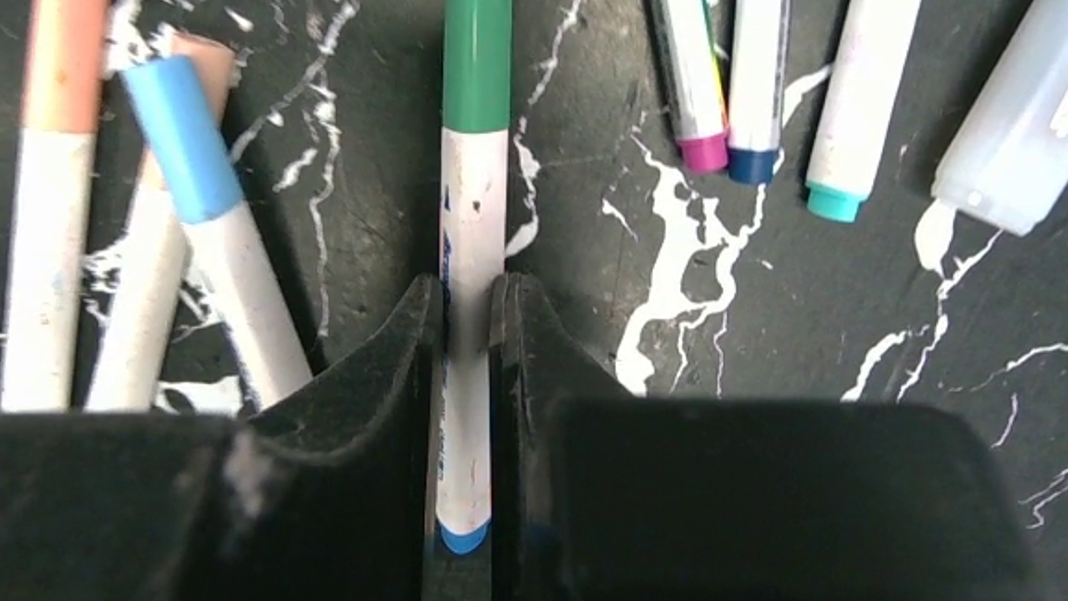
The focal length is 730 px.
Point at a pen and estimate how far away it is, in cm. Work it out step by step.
Location: (470, 217)
Endpoints: (441, 258), (504, 260)
Size in the image = √((504 − 441)² + (260 − 258)²) = 63 px
Actual size ≈ 1.2 cm
Distance from the camera = focal length × actual size / size in the image = 730 × 1.2 / 63 = 13.9 cm
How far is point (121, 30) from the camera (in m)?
0.147
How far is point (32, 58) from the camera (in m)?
0.140
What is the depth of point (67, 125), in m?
0.144
